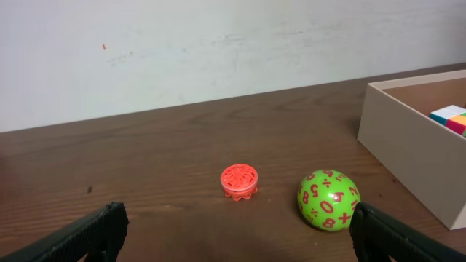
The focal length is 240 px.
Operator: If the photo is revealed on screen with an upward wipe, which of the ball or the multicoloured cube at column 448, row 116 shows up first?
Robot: The ball.
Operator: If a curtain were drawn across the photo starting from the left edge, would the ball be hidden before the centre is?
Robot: No.
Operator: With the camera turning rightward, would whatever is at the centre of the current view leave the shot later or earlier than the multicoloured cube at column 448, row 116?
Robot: Earlier.
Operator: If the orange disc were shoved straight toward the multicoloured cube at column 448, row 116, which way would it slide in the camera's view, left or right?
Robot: Right.
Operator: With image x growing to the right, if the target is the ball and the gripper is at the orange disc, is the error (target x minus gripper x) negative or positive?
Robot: Positive.
